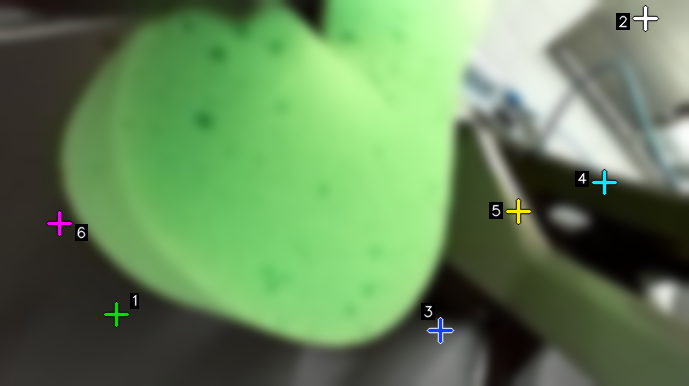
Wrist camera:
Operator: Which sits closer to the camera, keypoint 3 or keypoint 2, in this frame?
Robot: keypoint 3
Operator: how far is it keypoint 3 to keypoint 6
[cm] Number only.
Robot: 27.7
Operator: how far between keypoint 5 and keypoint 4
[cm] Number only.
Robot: 4.0
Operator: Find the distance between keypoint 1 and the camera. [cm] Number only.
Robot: 17.1
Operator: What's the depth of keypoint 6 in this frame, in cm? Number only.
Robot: 17.2
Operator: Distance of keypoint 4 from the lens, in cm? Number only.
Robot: 16.5
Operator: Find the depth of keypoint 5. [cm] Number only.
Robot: 17.2
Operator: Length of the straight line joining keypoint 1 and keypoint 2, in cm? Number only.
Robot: 105.7
